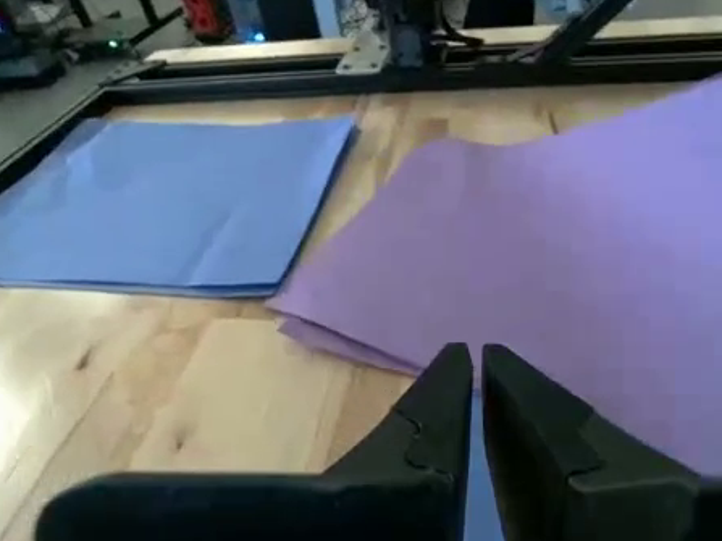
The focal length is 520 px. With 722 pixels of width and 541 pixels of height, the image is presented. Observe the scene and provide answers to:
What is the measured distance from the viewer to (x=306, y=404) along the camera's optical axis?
0.29 m

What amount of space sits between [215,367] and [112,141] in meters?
0.37

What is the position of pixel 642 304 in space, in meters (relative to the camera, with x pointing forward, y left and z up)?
(0.286, -0.162, -0.020)

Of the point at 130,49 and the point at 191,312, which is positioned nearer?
the point at 191,312

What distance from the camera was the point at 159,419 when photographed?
30.3 centimetres

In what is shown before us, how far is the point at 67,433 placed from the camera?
308mm

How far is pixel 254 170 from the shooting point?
0.49 m

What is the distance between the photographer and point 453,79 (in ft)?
1.82

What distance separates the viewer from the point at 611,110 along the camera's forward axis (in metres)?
0.48

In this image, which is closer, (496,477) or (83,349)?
(496,477)

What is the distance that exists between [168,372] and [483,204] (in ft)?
0.80

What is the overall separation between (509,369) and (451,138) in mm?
414

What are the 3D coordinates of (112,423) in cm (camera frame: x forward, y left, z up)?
(30.6, 13.8, -8.6)

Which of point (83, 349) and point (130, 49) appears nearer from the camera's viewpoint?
point (83, 349)

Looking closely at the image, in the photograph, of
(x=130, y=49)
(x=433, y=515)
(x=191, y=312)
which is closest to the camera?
(x=433, y=515)

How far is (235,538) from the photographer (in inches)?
1.44

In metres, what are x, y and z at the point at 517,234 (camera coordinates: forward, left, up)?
(0.355, -0.109, 0.025)

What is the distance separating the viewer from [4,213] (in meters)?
0.50

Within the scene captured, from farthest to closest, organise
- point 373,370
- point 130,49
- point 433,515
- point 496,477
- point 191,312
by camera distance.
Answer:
point 130,49 → point 191,312 → point 373,370 → point 496,477 → point 433,515

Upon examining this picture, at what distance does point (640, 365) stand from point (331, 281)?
0.651 feet

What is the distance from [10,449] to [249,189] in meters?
0.25

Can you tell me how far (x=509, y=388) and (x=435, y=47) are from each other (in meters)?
0.55

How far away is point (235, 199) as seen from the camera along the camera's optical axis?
45.9 centimetres
